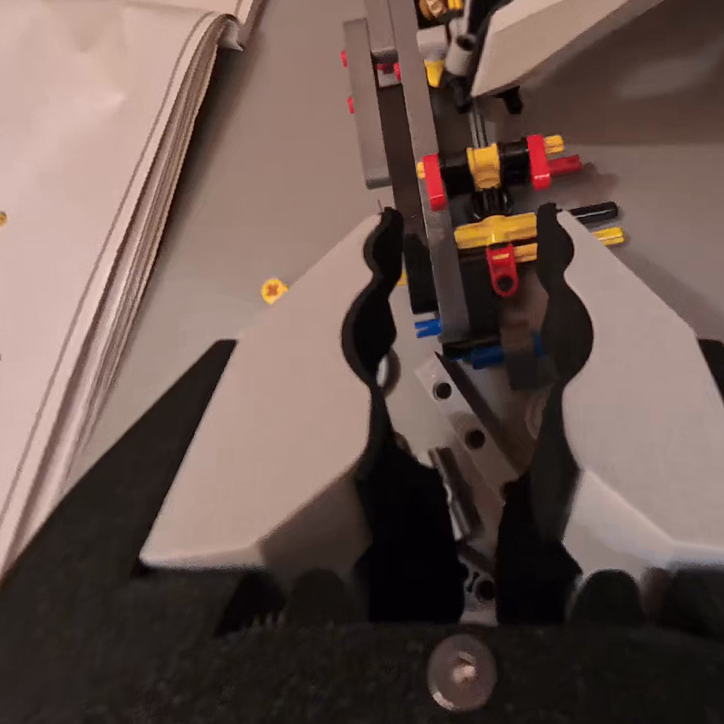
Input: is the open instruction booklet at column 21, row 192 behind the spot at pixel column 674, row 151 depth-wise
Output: Yes.
